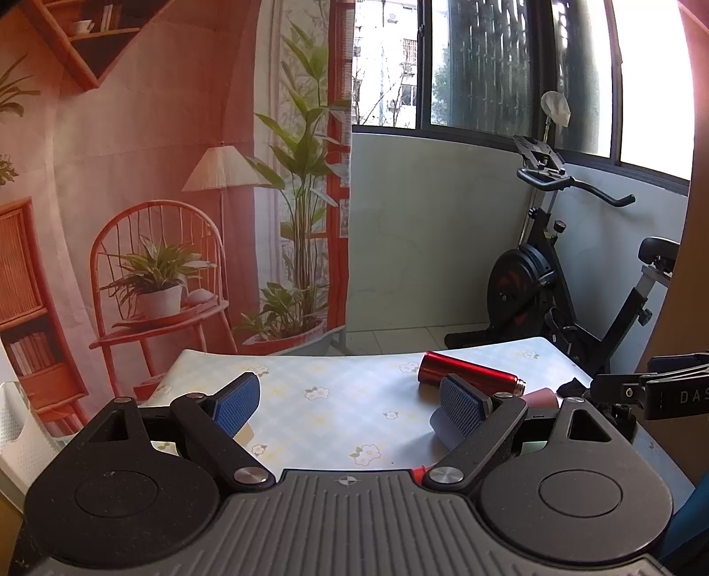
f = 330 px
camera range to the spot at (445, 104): 141 centimeters
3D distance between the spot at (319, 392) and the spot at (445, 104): 151 centimeters
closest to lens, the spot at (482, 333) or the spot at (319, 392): the spot at (319, 392)
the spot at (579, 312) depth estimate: 125 centimeters
